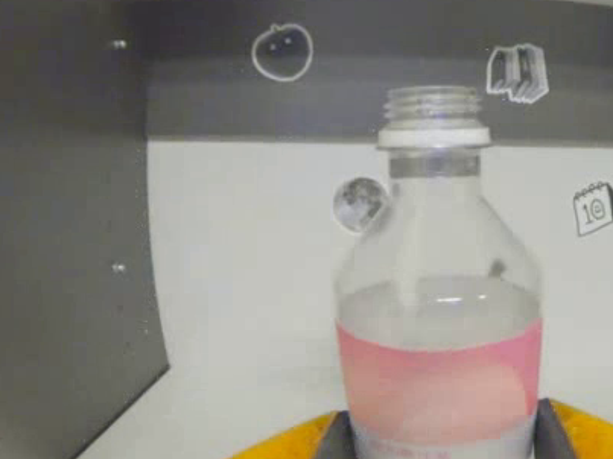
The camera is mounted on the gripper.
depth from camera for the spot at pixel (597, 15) about 29.3 centimetres
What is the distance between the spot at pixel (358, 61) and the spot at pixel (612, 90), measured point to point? about 20.1 centimetres
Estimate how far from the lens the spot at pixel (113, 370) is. about 31.6 centimetres
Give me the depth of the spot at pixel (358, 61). about 33.7 centimetres
